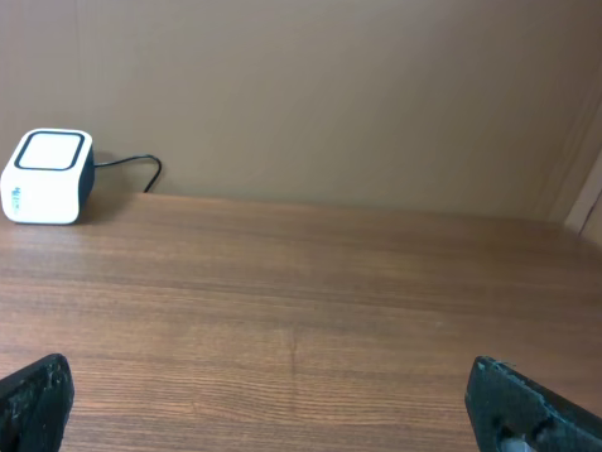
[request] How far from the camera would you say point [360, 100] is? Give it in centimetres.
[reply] The range from the camera to point [360, 100] is 59.9 centimetres.
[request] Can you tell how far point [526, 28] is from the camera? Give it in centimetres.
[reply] The distance from the camera to point [526, 28] is 58.0 centimetres.
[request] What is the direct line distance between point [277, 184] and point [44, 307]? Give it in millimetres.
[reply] The 3D distance between point [277, 184] and point [44, 307] comes to 372 millimetres.
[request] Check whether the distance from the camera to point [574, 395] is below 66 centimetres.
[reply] yep
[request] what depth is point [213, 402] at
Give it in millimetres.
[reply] The depth of point [213, 402] is 296 millimetres.
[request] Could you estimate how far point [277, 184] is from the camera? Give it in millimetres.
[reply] From the lens, point [277, 184] is about 640 millimetres away.
